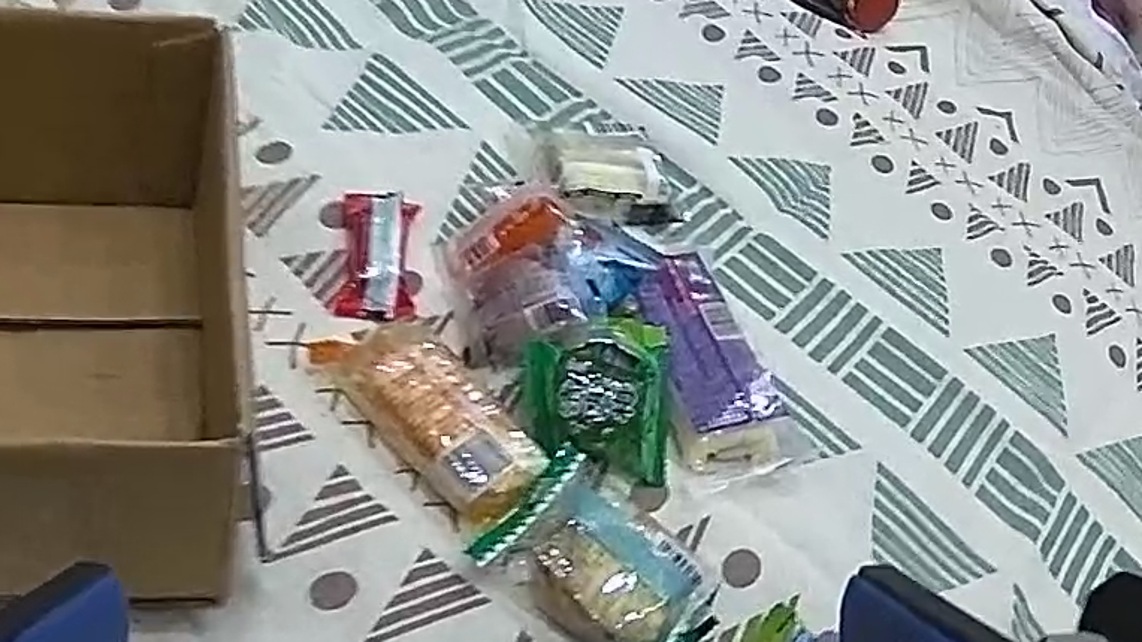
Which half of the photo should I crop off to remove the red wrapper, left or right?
left
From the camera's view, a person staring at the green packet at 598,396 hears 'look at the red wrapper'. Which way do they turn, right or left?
left
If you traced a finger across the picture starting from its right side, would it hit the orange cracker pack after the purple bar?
yes
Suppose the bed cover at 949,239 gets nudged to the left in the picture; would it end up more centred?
yes
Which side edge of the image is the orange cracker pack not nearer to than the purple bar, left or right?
right
